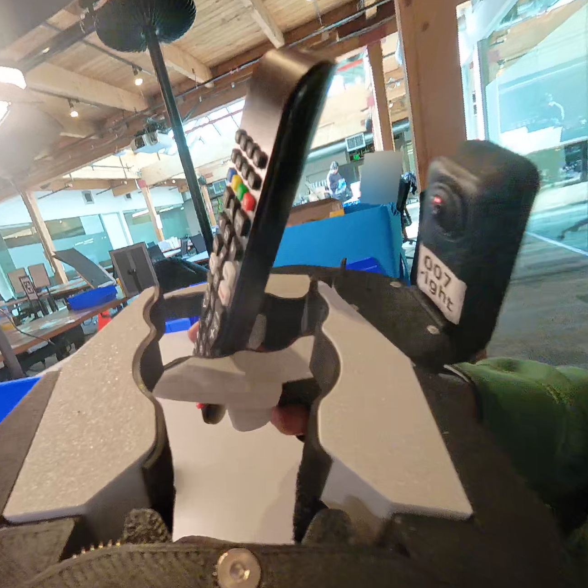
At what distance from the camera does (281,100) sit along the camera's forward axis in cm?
10.7

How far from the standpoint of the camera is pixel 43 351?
1.933 metres

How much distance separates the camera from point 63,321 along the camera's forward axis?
2.156 metres

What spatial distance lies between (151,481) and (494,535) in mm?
59

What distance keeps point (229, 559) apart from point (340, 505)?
27 mm

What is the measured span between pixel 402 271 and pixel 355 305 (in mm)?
810

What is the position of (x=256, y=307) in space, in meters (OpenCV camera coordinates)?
(-0.017, 0.007, 0.154)

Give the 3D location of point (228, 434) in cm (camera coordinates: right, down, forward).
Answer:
(-6.7, 14.3, 35.2)

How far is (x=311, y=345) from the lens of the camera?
0.177m

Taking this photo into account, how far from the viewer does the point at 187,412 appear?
16.22 inches

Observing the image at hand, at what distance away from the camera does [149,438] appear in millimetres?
68

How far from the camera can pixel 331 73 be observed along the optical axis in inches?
4.16

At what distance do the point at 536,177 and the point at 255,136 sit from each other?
108 mm

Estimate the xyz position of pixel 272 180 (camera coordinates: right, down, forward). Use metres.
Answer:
(-0.008, -0.034, 0.117)

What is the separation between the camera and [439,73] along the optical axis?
61.89 inches

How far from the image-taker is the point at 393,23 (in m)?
5.471
